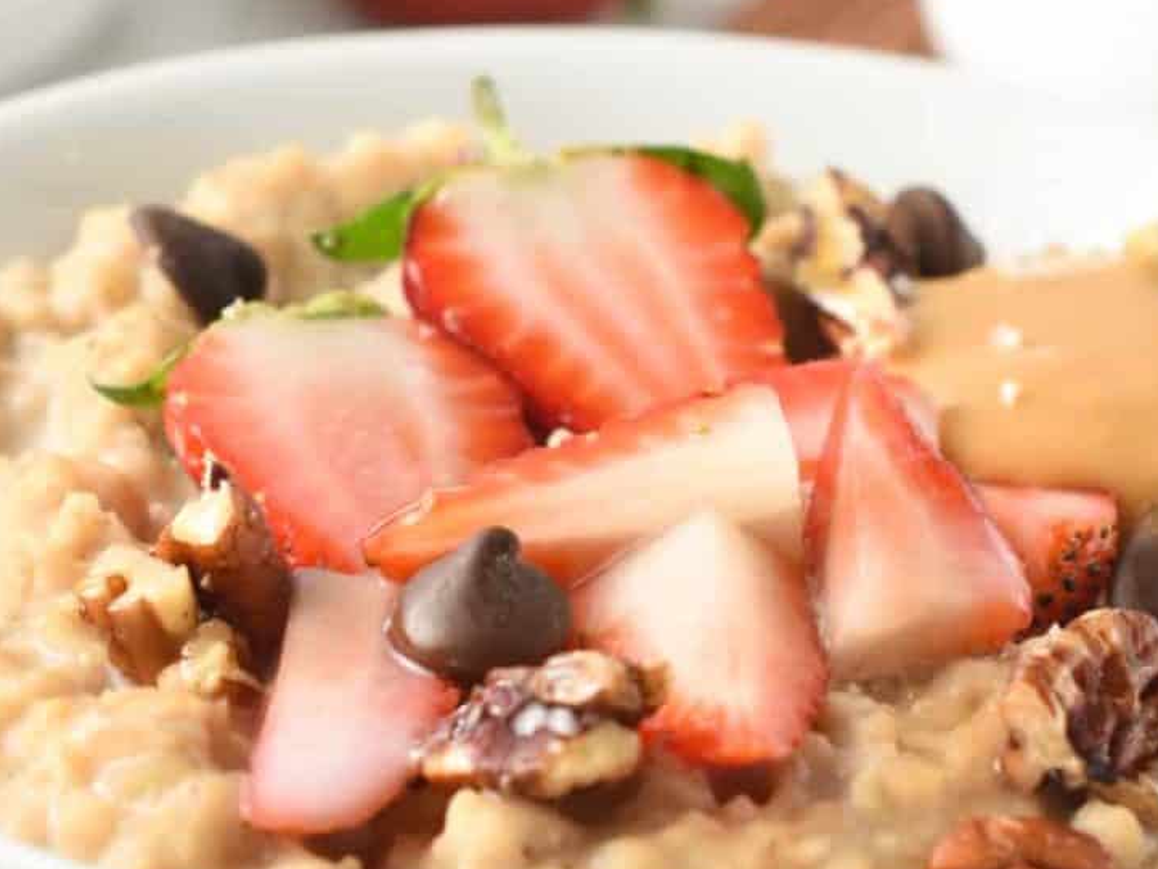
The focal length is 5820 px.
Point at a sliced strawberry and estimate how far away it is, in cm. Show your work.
Location: (619, 492)
Endpoints: (370, 543), (786, 450)
Span in pixels = sqrt((786 - 370)^2 + (543 - 450)^2) = 426 px
Actual span ≈ 2.7 cm
Distance = focal length * actual span / span in pixels = 5820 * 2.7 / 426 = 36.9 cm
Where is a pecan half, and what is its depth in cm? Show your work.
Location: (543, 728)
Endpoints: (419, 763), (651, 699)
Span in pixels = sqrt((651 - 419)^2 + (763 - 699)^2) = 241 px
Actual span ≈ 1.4 cm
Distance = focal length * actual span / span in pixels = 5820 * 1.4 / 241 = 33.8 cm
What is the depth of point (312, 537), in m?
0.368
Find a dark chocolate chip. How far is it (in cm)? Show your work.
Location: (482, 609)
Endpoints: (391, 624), (567, 598)
Span in pixels = sqrt((567 - 391)^2 + (624 - 598)^2) = 178 px
Actual span ≈ 1.1 cm
Distance = focal length * actual span / span in pixels = 5820 * 1.1 / 178 = 36.0 cm
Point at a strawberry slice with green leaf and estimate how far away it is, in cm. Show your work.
Location: (583, 272)
Endpoints: (330, 232), (774, 312)
Span in pixels = sqrt((774 - 330)^2 + (312 - 232)^2) = 451 px
Actual span ≈ 3.0 cm
Distance = focal length * actual span / span in pixels = 5820 * 3.0 / 451 = 38.7 cm
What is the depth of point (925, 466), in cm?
36.5
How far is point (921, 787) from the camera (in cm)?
34.6
